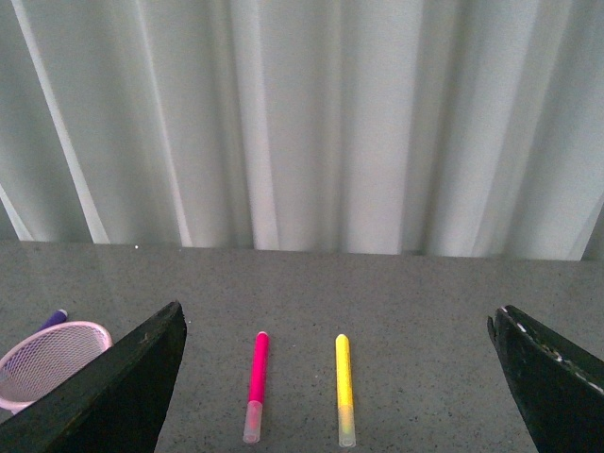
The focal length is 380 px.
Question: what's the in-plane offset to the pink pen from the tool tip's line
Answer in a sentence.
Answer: Lining up the fingers on the pink pen means moving them 5.7 cm left and 27.6 cm down.

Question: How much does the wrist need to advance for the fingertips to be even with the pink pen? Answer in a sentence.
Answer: In the gripper's forward direction, the gap from the tips to the pink pen measures 23.4 cm.

